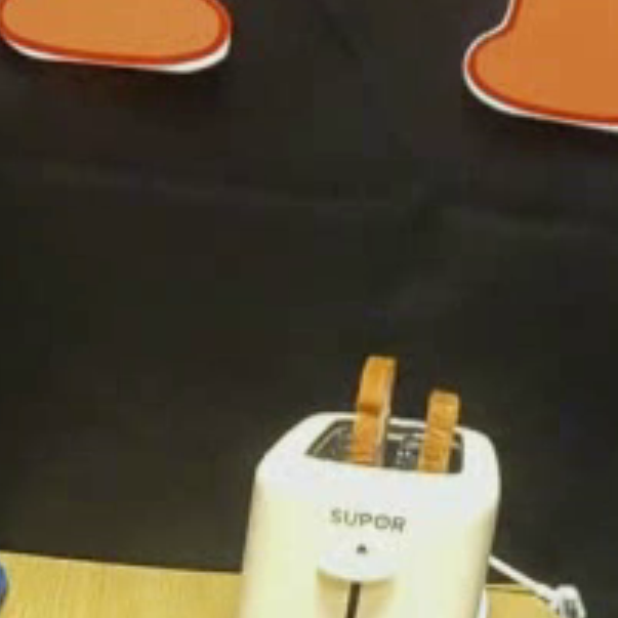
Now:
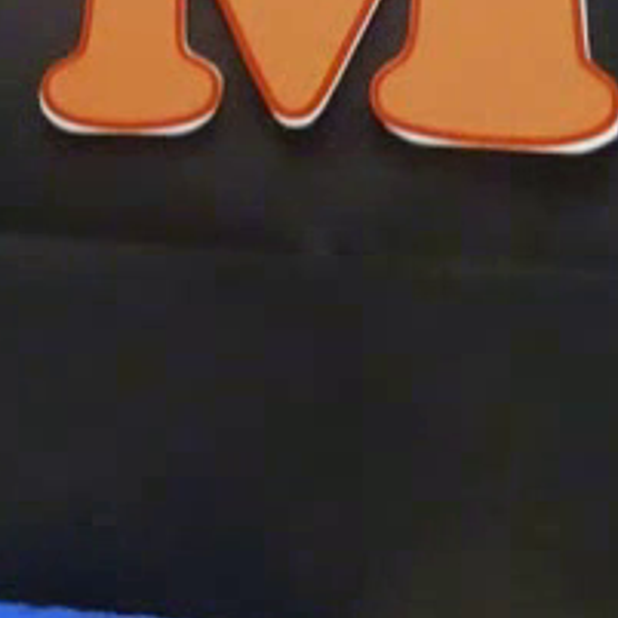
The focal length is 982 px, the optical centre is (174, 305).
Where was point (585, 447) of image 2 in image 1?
[187, 353]
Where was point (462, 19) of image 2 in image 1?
out of view
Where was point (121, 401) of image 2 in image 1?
out of view
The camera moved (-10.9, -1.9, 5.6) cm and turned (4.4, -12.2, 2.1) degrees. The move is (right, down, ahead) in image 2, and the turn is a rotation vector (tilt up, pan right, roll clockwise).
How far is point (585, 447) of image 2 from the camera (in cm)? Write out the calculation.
Match in image 1: (187, 353)
Lens distortion: too large to triangulate
Estimated depth ≈ 56.5 cm
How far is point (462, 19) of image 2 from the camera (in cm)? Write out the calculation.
Match in image 1: out of view, so can't triangulate
Estimated depth ≈ 54.9 cm
